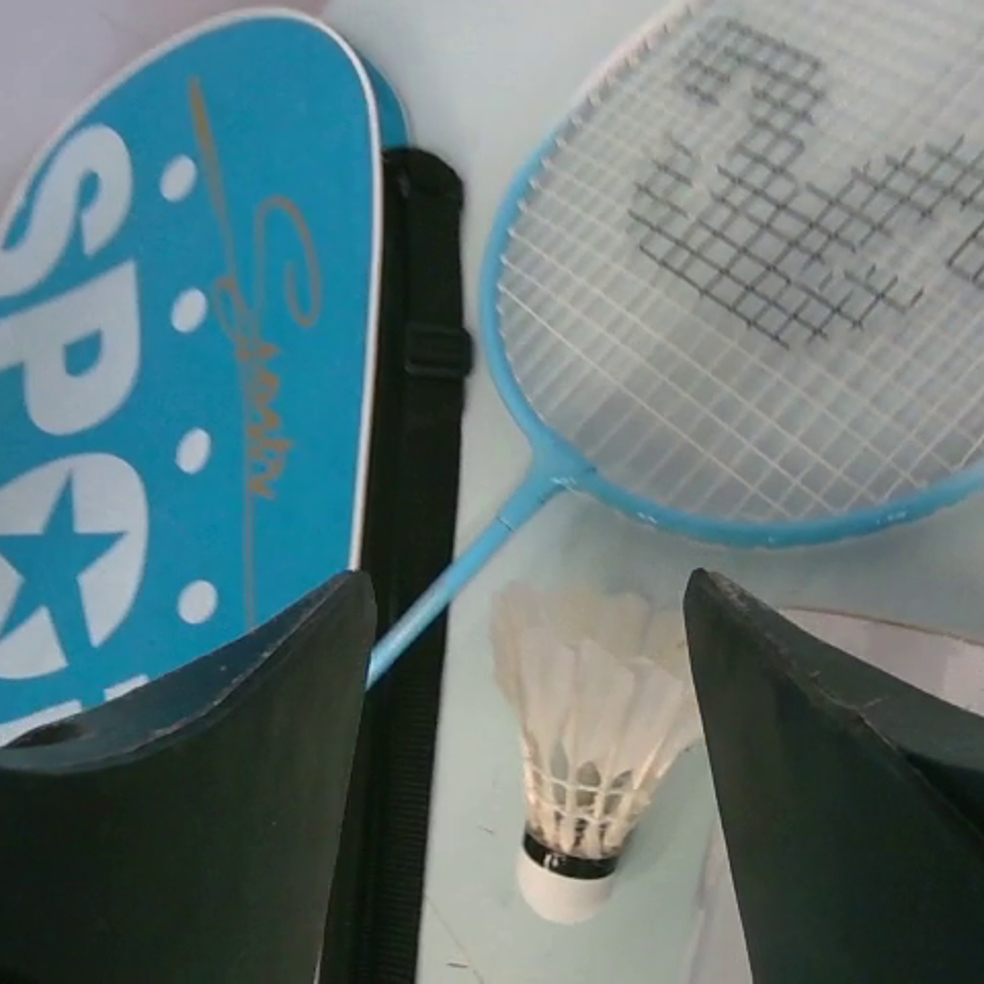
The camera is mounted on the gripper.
Q: Scanning the image from left to right, would you reach the blue racket at pixel <833, 255> after or before the gripper?
A: after
Q: If the picture were reflected across its vertical centre line, is the white shuttlecock at pixel <591, 665> then to the right or left of the blue racket at pixel <833, 255>?
A: right
Q: Suppose you tipped the photo onto its side so its top edge faced right. Which of the blue racket at pixel <833, 255> or the white shuttlecock at pixel <591, 665> would sit nearer the right edge?
A: the blue racket
